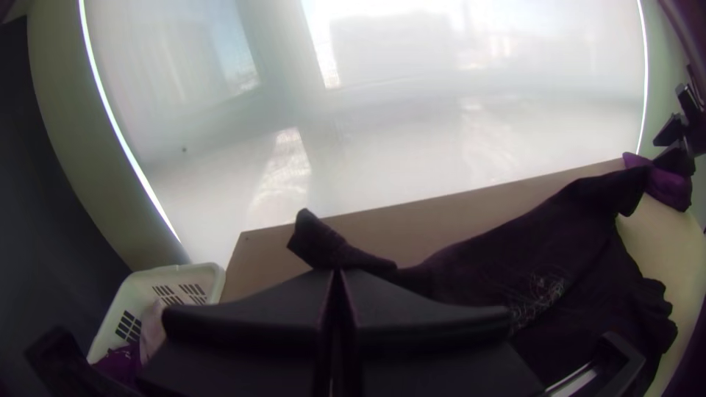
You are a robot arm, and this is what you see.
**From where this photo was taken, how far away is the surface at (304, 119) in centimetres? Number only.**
51.0

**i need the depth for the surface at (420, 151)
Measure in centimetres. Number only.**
53.7

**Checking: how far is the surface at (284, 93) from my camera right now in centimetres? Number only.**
47.9

